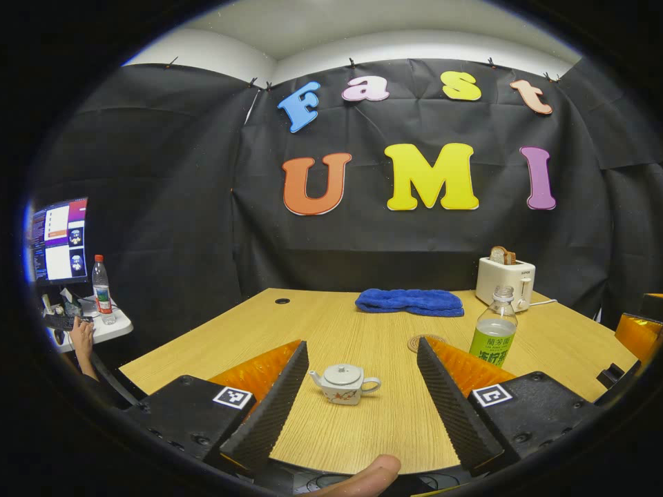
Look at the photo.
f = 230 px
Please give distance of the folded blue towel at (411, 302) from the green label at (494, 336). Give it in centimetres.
40 centimetres
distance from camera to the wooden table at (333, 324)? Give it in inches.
21 inches
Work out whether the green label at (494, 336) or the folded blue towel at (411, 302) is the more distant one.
The folded blue towel
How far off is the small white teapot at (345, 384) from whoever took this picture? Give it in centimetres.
23 centimetres
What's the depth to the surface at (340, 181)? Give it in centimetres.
83 centimetres
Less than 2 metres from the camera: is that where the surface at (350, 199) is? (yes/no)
Yes
